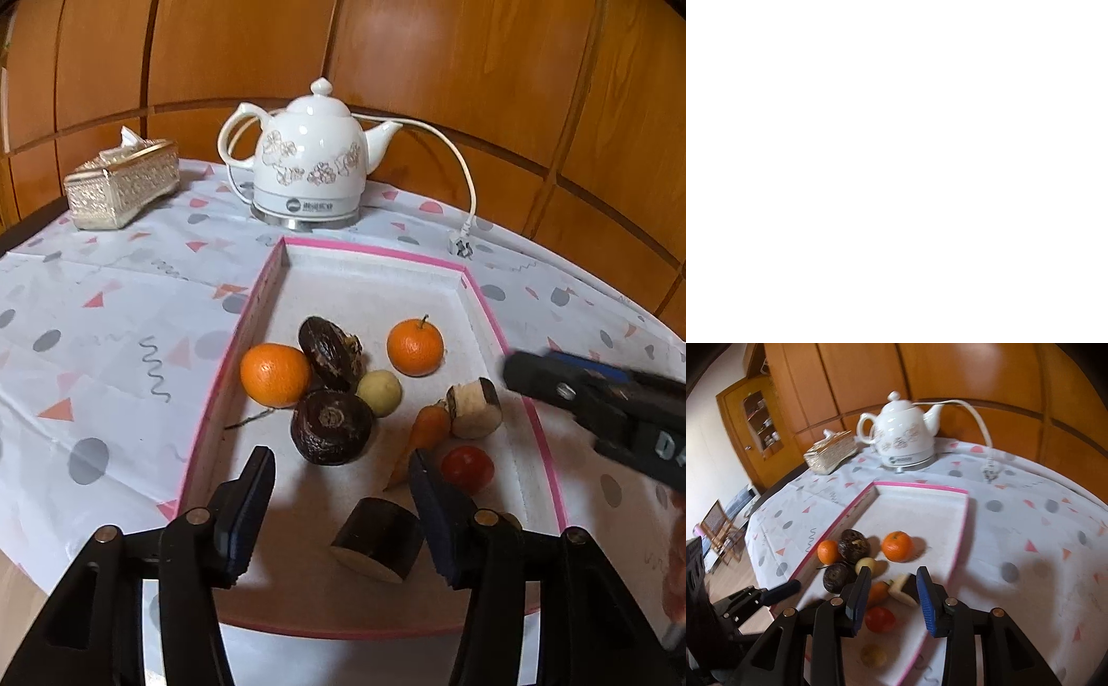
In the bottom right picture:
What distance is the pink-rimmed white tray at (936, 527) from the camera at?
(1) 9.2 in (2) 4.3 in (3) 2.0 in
1
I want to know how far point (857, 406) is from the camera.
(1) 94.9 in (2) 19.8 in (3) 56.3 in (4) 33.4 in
2
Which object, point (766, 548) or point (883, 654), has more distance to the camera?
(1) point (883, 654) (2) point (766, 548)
2
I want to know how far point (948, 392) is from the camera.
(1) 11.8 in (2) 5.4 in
1
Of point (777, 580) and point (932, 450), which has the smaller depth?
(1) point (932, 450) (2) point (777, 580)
2
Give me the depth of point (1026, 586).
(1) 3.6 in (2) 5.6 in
2
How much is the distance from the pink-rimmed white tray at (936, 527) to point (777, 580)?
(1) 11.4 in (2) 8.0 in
1
